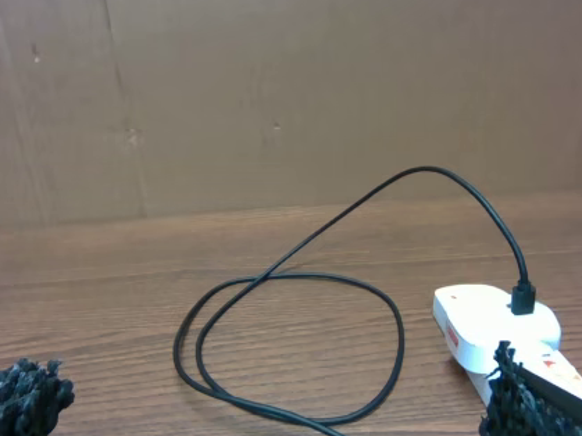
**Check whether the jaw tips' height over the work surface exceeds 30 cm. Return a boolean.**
false

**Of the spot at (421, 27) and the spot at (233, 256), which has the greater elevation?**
spot at (421, 27)

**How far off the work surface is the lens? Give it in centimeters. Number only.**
25.7

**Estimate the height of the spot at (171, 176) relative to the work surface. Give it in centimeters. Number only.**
5.6

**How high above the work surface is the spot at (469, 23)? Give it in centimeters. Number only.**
22.4

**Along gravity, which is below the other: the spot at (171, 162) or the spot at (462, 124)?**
spot at (171, 162)

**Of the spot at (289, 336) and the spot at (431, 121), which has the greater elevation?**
spot at (431, 121)

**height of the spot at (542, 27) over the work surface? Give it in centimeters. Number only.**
21.4

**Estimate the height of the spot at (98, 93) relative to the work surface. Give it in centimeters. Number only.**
17.5

